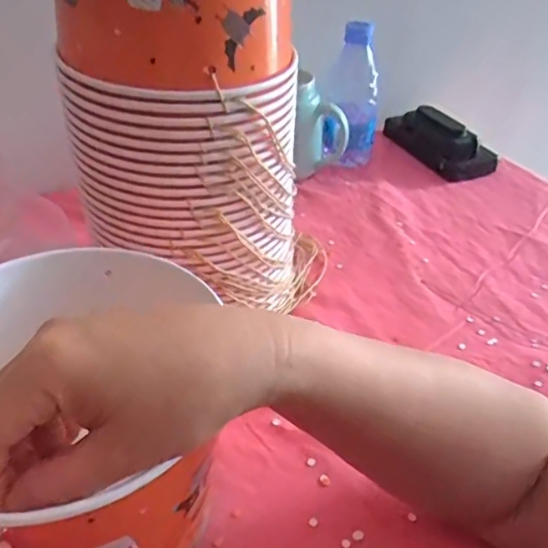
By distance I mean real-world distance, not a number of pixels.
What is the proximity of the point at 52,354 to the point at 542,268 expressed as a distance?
19.86 inches

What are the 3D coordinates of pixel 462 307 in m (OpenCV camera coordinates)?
(0.167, 0.030, 0.510)

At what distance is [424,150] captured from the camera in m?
0.74

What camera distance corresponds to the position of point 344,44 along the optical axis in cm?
65.7

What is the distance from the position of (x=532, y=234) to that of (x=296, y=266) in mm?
272

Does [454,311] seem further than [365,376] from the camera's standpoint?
Yes

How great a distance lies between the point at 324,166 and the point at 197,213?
1.187 feet

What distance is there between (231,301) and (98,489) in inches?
9.01

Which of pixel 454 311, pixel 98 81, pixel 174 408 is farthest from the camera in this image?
pixel 454 311

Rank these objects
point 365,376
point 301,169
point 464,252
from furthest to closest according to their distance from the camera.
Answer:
1. point 301,169
2. point 464,252
3. point 365,376

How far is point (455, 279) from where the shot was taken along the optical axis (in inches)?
21.35

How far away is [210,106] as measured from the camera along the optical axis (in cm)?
33.5

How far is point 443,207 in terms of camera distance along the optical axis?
0.65m

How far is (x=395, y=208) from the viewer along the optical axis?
0.64 metres

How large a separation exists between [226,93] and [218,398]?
7.67 inches

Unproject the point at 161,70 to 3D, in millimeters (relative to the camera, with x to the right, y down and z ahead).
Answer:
(-64, -115, 325)

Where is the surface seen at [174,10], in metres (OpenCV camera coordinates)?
(-0.053, -0.141, 0.307)

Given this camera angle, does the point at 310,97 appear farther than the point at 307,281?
Yes

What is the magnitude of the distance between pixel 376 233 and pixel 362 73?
0.20 m

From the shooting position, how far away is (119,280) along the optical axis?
1.121ft

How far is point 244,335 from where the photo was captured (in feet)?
0.73

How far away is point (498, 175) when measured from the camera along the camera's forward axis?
72.3 cm

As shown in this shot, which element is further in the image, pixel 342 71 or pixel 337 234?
pixel 342 71
